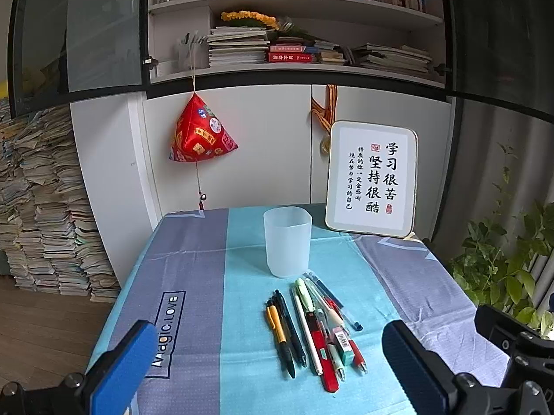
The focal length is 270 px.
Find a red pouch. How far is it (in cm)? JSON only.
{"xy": [200, 138], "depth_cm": 63.6}
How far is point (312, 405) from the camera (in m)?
0.249
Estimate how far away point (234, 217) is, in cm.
62.3
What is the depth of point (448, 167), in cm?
84.4
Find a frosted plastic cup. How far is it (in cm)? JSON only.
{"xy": [280, 239], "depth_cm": 39.9}
